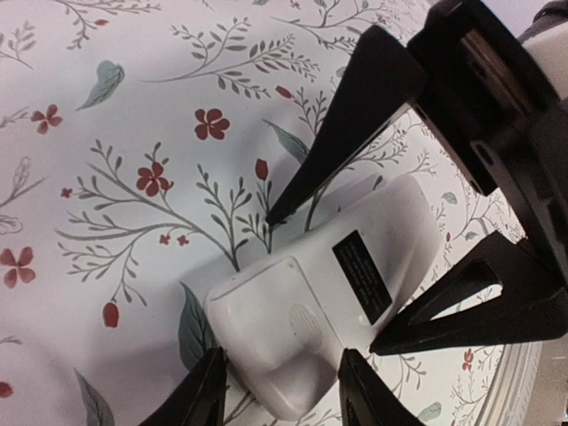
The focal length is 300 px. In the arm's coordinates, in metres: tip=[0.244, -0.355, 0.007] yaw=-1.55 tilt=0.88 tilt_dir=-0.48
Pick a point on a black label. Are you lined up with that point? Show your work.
Black label: at (353, 257)
Going straight down, the gripper lands at: (282, 365)
Error right in the picture ≈ 0.031 m
Error up in the picture ≈ 0.038 m
Picture right, in the arm's axes = (cos(yaw), sin(yaw)) = (cos(-1.55), sin(-1.55)) = (0.021, -1.000)
Picture up, in the arm's axes = (-sin(yaw), cos(yaw)) = (1.000, 0.021)
Move = error right * picture right + error up * picture up = 0.031 * (0.021, -1.000) + 0.038 * (1.000, 0.021) = (0.039, -0.030) m
New position = tip + move = (0.244, -0.355) + (0.039, -0.030) = (0.283, -0.385) m
Length of the move = sqrt(0.039^2 + (-0.030)^2) = 0.049 m
Lined up (within 0.02 m)? 0.049 >= 0.02, so no
